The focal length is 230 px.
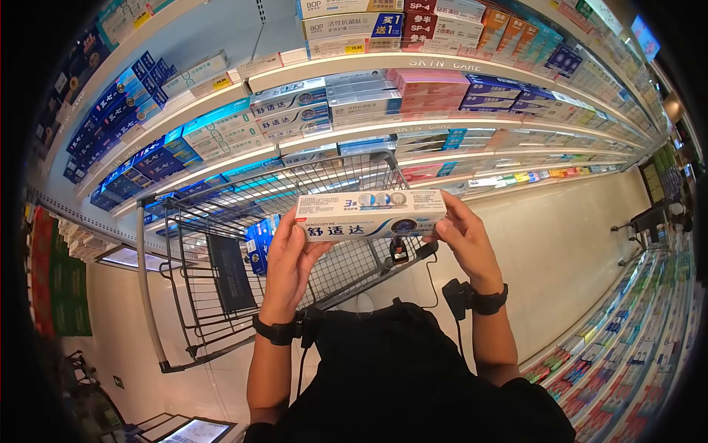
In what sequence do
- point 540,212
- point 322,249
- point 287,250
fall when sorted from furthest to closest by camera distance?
point 540,212, point 322,249, point 287,250

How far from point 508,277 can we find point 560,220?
752 millimetres

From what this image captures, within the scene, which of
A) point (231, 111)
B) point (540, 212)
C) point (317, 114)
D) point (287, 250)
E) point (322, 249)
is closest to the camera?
point (287, 250)

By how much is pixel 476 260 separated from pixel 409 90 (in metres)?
0.46

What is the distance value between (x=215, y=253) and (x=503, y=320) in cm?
78.2

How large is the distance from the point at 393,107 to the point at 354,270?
596 millimetres

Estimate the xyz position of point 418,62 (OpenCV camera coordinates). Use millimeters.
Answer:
(115, -363, 386)

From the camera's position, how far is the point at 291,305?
0.29m

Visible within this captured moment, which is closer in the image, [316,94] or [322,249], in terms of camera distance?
[322,249]

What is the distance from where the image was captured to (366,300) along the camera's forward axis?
121.8 centimetres

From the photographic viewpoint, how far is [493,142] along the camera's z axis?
0.82 m

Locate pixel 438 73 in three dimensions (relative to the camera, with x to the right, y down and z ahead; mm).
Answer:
(196, -416, 480)

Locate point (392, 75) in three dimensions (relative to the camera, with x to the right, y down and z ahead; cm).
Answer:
(7.5, -42.1, 51.5)

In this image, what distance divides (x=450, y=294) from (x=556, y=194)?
6.024 feet

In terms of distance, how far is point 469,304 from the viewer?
311 mm

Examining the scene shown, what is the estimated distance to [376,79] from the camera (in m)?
0.55

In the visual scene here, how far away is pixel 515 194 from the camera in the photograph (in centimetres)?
131.3

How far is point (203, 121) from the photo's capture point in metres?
0.41

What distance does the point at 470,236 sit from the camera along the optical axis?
0.28 meters

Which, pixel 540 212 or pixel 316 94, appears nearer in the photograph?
pixel 316 94

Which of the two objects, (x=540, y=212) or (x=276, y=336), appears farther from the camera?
(x=540, y=212)

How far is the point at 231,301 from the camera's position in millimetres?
591

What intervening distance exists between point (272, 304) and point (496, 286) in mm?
308
